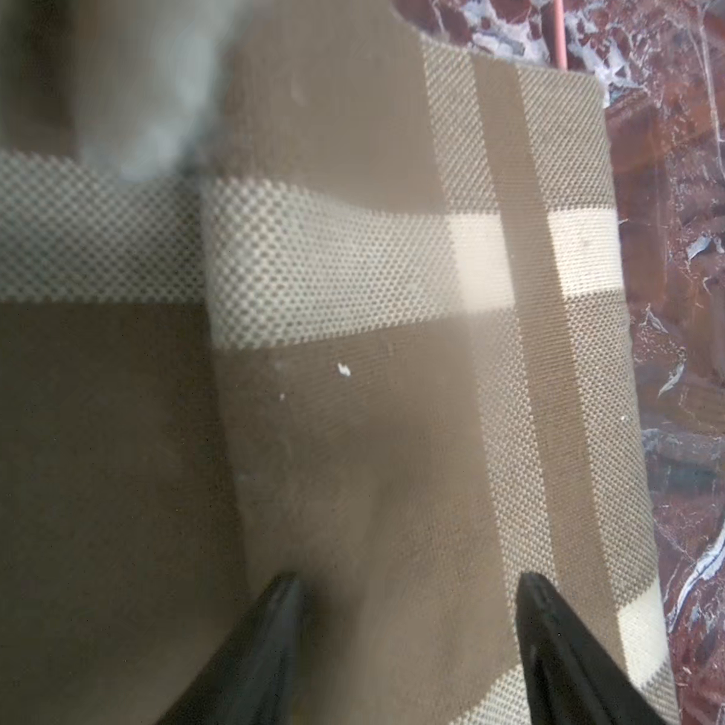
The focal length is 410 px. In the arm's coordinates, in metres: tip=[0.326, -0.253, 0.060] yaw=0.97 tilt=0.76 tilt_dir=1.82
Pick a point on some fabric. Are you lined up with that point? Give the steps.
Fabric: at (79, 492)
Going straight down, the gripper lands at: (373, 565)
Offset right in the picture: about -0.065 m
Offset up in the picture: about 0.023 m
Picture right, in the arm's axes = (cos(yaw), sin(yaw)) = (cos(0.97), sin(0.97)) = (0.565, 0.825)
Picture up, in the arm's axes = (-sin(yaw), cos(yaw)) = (-0.825, 0.565)
Move = offset right * picture right + offset up * picture up = -0.065 * (0.565, 0.825) + 0.023 * (-0.825, 0.565) = (-0.056, -0.041) m
New position = tip + move = (0.326, -0.253) + (-0.056, -0.041) = (0.270, -0.294) m
Length of the move = sqrt((-0.056)^2 + (-0.041)^2) = 0.069 m
Lined up (within 0.02 m)? 0.069 >= 0.02, so no
